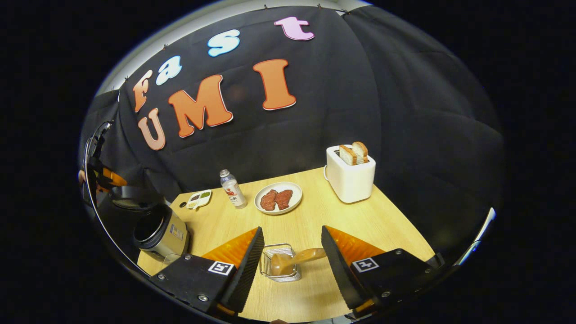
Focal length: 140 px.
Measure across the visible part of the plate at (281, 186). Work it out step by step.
Real size ≈ 19.5 cm
Edge pixels: (255, 205), (302, 191)
Size in pixels = √((302 − 255)² + (205 − 191)²) = 49 px
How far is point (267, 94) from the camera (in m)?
0.59
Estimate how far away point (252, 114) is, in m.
0.63
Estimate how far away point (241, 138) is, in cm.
68.2
